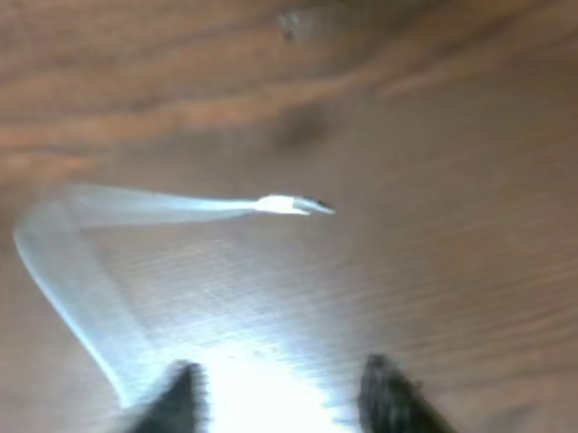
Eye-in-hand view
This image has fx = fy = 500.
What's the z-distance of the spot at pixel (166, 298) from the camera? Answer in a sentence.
The camera sees the spot at pixel (166, 298) at a depth of 10.5 in.
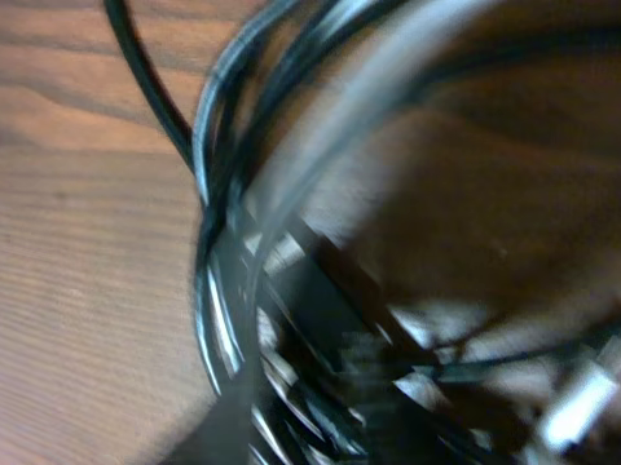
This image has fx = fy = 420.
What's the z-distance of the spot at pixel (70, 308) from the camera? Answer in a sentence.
The camera sees the spot at pixel (70, 308) at a depth of 6.1 in.
